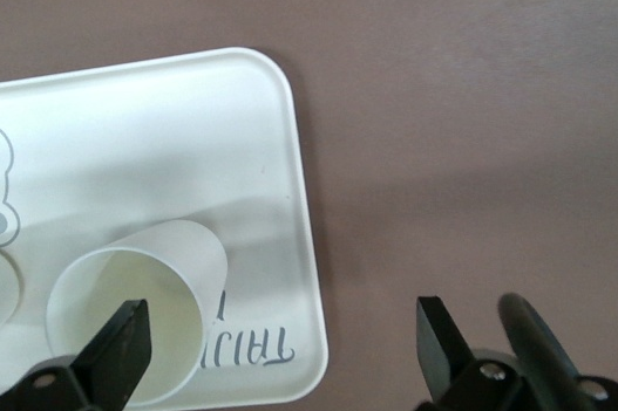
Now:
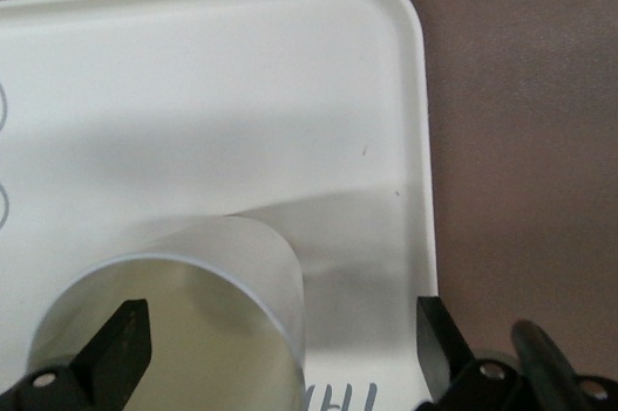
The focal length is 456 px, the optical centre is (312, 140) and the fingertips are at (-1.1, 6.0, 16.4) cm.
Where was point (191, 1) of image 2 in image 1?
[135, 76]
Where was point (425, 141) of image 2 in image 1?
[298, 163]
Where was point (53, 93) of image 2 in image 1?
[45, 142]
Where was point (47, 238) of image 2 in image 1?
[49, 243]
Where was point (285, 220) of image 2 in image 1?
[211, 218]
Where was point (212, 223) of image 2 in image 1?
[162, 225]
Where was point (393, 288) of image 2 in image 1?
[289, 258]
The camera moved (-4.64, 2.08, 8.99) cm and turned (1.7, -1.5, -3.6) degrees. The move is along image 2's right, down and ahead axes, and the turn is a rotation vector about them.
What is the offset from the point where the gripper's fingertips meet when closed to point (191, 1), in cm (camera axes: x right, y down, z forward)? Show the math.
Same point in image 1: (135, 76)
Lens distortion: small
With the camera's turn undone = (135, 76) rotated by (-1.7, 1.5, 3.6) degrees = (153, 80)
Disparity in y = 80 - 1 = 79 px
Pixels from centre = 80 - 140 = -60 px
Depth = (focal length * move down - pixels from centre * move ahead) / disparity = (456 * 2.08 - (-60) * 8.99) / 79 = (948.48 - (-539.4)) / 79 = 1487.88 / 79 = 18.8 cm
Right of the camera = (x - centre x) * depth / focal length = (191 - 312) * 18.8 / 456 = -5.0 cm
Down from the camera = (y - centre y) * depth / focal length = (1 - 140) * 18.8 / 456 = -5.7 cm
From the fingertips = (right, down, depth) - fingertips = (-5.0, -5.7, 18.8) - (-1.1, 6.0, 16.4) = (-3.9, -11.7, 2.4) cm
Is that point where the fingertips would close? no
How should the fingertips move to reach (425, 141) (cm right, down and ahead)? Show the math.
Same point in image 1: (298, 163)
Lens distortion: small
With the camera's turn undone = (298, 163) rotated by (-1.7, 1.5, 3.6) degrees = (308, 176)
Disparity in x = 308 - 425 = -117 px
Pixels from centre = 308 - 312 = -4 px
Depth = (focal length * move right - pixels from centre * move ahead) / disparity = (456 * (-4.64) - (-4) * 8.99) / (-117) = (-2115.84 - (-35.96)) / (-117) = -2079.88 / (-117) = 17.8 cm
Right of the camera = (x - centre x) * depth / focal length = (425 - 312) * 17.8 / 456 = 4.4 cm
Down from the camera = (y - centre y) * depth / focal length = (141 - 140) * 17.8 / 456 = 0.0 cm
From the fingertips = (right, down, depth) - fingertips = (4.4, 0.0, 17.8) - (-1.1, 6.0, 16.4) = (5.5, -6.0, 1.4) cm
Is that point where the fingertips would close? no
